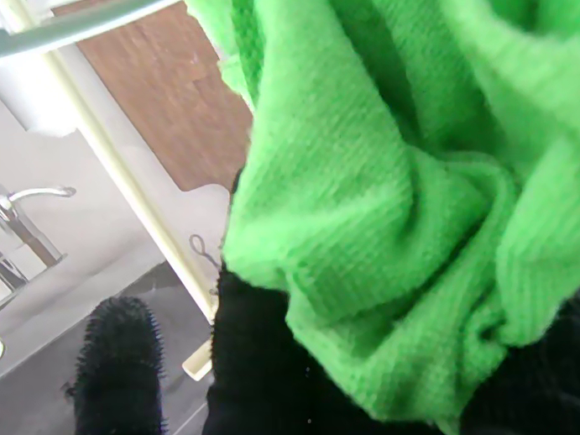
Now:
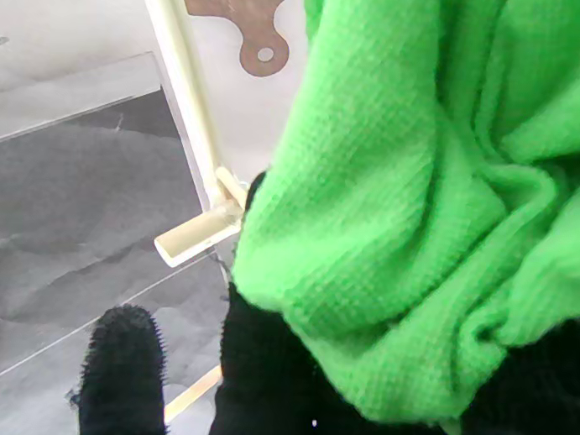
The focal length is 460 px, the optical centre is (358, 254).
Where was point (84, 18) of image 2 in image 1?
[114, 222]
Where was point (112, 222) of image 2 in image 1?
[165, 360]
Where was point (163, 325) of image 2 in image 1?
hidden
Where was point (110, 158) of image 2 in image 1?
[153, 312]
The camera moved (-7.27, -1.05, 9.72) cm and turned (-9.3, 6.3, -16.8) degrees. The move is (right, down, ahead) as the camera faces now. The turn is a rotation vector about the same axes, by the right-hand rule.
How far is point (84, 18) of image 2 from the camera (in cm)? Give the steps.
In image 1: (114, 222)
Lens distortion: small
Without the rotation = (114, 222) rotated by (9.3, -6.3, 16.8) degrees = (68, 56)
Shift in y = 56 - 18 = 38 px
Pixels from centre = 56 - 254 = -198 px
Depth = (focal length * move down - pixels from centre * move ahead) / shift = (460 * (-1.05) - (-198) * 9.72) / 38 = (-483 - (-1924.56)) / 38 = 1441.56 / 38 = 37.9 cm
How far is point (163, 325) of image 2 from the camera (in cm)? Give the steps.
In image 1: hidden, so can't triangulate
Depth by eye: about 48.2 cm
